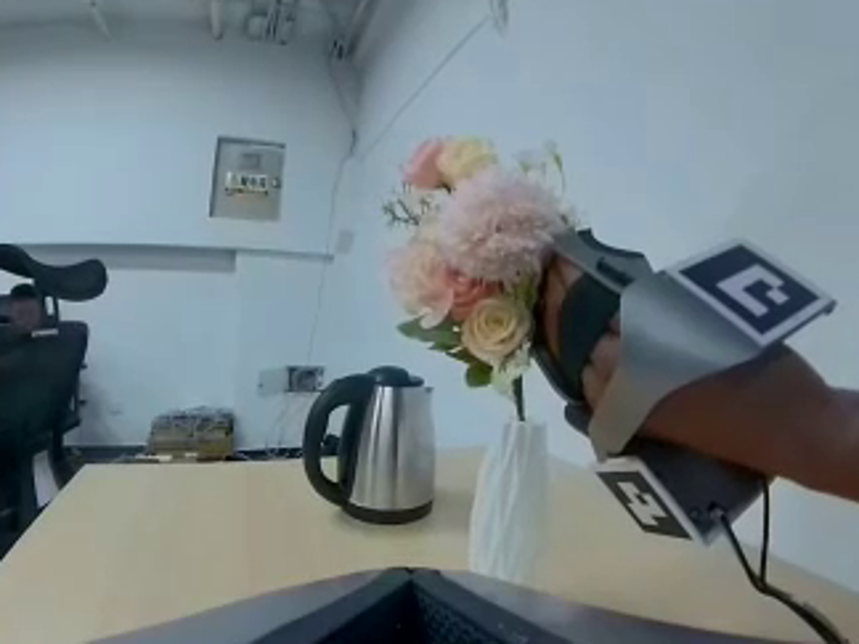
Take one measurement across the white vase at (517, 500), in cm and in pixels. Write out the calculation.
Actual span ≈ 6.6 cm
Endpoints: (474, 497), (545, 503)
Span in pixels = √((545 - 474)² + (503 - 497)²) = 71 px
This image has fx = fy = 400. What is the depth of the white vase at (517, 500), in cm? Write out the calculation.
Depth = focal length × actual span / span in pixels = 400 × 6.6 / 71 = 37.2 cm
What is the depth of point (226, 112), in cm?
223.4
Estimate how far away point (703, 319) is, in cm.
13.2
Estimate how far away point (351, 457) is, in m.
0.576
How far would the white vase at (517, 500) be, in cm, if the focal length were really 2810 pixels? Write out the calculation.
Depth = focal length × actual span / span in pixels = 2810 × 6.6 / 71 = 261.2 cm
